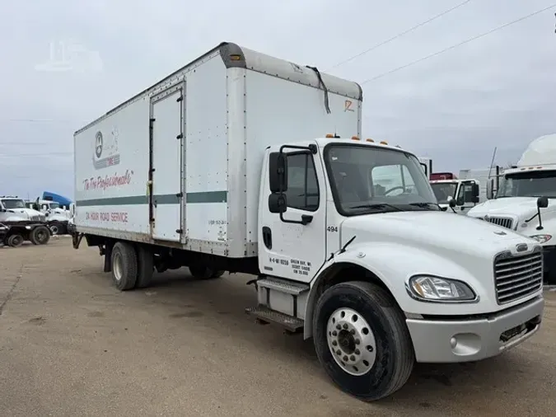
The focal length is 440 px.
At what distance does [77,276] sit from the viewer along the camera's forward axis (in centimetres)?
1108

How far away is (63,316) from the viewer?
6.93m

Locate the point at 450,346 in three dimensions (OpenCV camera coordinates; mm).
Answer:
(1335, 1065, 3430)

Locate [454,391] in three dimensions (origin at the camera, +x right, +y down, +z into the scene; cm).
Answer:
(162, 167, 407)

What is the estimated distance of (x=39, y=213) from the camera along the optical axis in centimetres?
2319

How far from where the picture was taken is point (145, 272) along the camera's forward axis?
8711mm

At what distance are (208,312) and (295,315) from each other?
2725mm

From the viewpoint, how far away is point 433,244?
364cm

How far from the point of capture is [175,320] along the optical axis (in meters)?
6.62

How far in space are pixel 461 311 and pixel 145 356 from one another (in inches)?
136

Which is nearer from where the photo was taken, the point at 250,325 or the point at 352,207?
the point at 352,207

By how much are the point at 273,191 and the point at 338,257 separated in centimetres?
92

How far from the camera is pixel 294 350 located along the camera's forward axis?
524cm

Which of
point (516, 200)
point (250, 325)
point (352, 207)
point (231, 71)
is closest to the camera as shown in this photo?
point (352, 207)

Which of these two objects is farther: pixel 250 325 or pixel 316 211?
pixel 250 325

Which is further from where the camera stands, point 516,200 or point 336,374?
point 516,200

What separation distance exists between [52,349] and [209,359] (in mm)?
1960

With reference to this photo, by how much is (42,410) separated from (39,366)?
116 centimetres

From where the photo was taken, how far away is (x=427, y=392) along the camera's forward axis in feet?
13.3

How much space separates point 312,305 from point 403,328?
1.10 m

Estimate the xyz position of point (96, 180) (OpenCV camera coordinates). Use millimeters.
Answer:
(-4034, -614, 9891)

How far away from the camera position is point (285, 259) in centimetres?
490

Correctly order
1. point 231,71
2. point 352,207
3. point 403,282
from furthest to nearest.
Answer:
point 231,71 → point 352,207 → point 403,282
